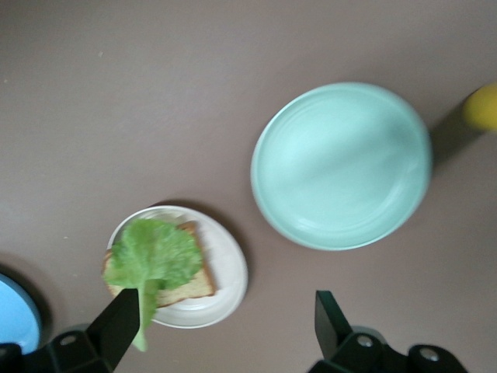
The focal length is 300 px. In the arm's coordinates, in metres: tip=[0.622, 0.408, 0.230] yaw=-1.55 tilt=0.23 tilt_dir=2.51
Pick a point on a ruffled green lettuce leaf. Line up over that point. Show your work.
Ruffled green lettuce leaf: pixel (153, 252)
Going straight down, the gripper lands at: (264, 185)
Offset right in the picture ≈ -0.141 m
Offset up in the picture ≈ -0.087 m
Picture right, in the arm's axes = (cos(yaw), sin(yaw)) = (cos(-1.55), sin(-1.55)) = (0.021, -1.000)
Picture up, in the arm's axes = (-sin(yaw), cos(yaw)) = (1.000, 0.021)
Move = offset right × picture right + offset up × picture up = -0.141 × (0.021, -1.000) + (-0.087) × (1.000, 0.021) = (-0.090, 0.139) m
Goal = tip + move = (0.622, 0.408) + (-0.090, 0.139) = (0.532, 0.547) m
Length of the move = √((-0.090)² + 0.139²) = 0.166 m
Lined up to begin with (within 0.02 m)? 0.166 ≥ 0.02, so no
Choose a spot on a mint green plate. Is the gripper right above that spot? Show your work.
Mint green plate: pixel (342, 165)
Going straight down, the gripper lands at: (264, 185)
Offset right in the picture ≈ 0.093 m
Offset up in the picture ≈ 0.023 m
Picture right, in the arm's axes = (cos(yaw), sin(yaw)) = (cos(-1.55), sin(-1.55)) = (0.021, -1.000)
Picture up, in the arm's axes = (-sin(yaw), cos(yaw)) = (1.000, 0.021)
Move = offset right × picture right + offset up × picture up = 0.093 × (0.021, -1.000) + 0.023 × (1.000, 0.021) = (0.025, -0.093) m
Goal = tip + move = (0.622, 0.408) + (0.025, -0.093) = (0.647, 0.315) m
Length of the move = √(0.025² + (-0.093)²) = 0.096 m
Lined up (within 0.02 m)? 0.096 ≥ 0.02, so no
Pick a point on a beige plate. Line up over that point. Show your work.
Beige plate: pixel (229, 274)
Going straight down, the gripper lands at: (264, 185)
Offset right in the picture ≈ -0.051 m
Offset up in the picture ≈ -0.140 m
Picture right, in the arm's axes = (cos(yaw), sin(yaw)) = (cos(-1.55), sin(-1.55)) = (0.021, -1.000)
Picture up, in the arm's axes = (-sin(yaw), cos(yaw)) = (1.000, 0.021)
Move = offset right × picture right + offset up × picture up = -0.051 × (0.021, -1.000) + (-0.140) × (1.000, 0.021) = (-0.141, 0.048) m
Goal = tip + move = (0.622, 0.408) + (-0.141, 0.048) = (0.481, 0.456) m
Length of the move = √((-0.141)² + 0.048²) = 0.149 m
Lined up to begin with (within 0.02 m)? 0.149 ≥ 0.02, so no
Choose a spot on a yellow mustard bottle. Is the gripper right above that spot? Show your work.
Yellow mustard bottle: pixel (482, 105)
Going straight down, the gripper lands at: (264, 185)
Offset right in the picture ≈ 0.226 m
Offset up in the picture ≈ 0.093 m
Picture right, in the arm's axes = (cos(yaw), sin(yaw)) = (cos(-1.55), sin(-1.55)) = (0.021, -1.000)
Picture up, in the arm's axes = (-sin(yaw), cos(yaw)) = (1.000, 0.021)
Move = offset right × picture right + offset up × picture up = 0.226 × (0.021, -1.000) + 0.093 × (1.000, 0.021) = (0.098, -0.224) m
Goal = tip + move = (0.622, 0.408) + (0.098, -0.224) = (0.720, 0.184) m
Length of the move = √(0.098² + (-0.224)²) = 0.244 m
Lined up (within 0.02 m)? 0.244 ≥ 0.02, so no
